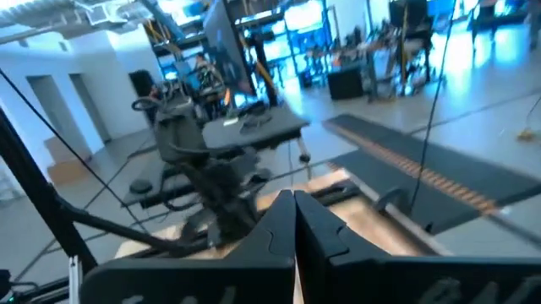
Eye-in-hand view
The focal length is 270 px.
How far does the point at <523, 149> lie from the point of view of this shot, in meters? Round it. Answer: Approx. 2.3 metres
Let me know the depth of the point at <441, 111>. I need it in meters. Round it. Answer: Approx. 3.5 metres
The point at <36, 238> from the point at <167, 201>, distance, in meters? Round it. Answer: Approx. 3.3 metres
Any idea how far the point at <322, 288> is from the point at <523, 149>, in meters? Round it. Answer: Approx. 3.1 metres
Depth to the point at <36, 238>, please. I need it in meters. Round it. Answer: Approx. 3.2 metres
Which has more distance from the camera: the point at <160, 62> or the point at <167, 201>? Answer: The point at <160, 62>
how much behind the point at <322, 288> is the point at <117, 209>
I need it in meters. Round it. Answer: Approx. 3.3 metres
